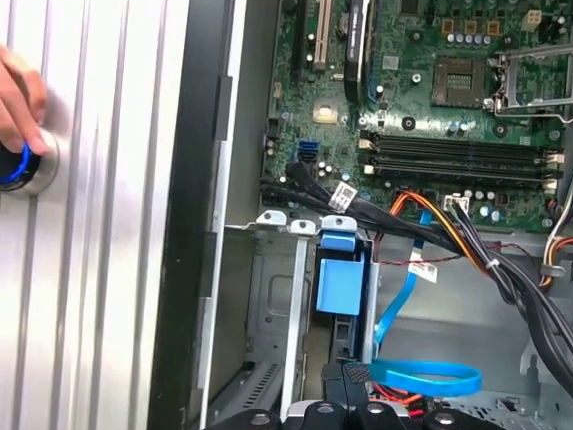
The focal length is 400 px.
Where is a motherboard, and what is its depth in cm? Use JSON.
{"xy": [396, 99], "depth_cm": 33.5}
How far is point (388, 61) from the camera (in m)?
0.336
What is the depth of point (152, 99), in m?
0.378
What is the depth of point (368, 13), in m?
0.270
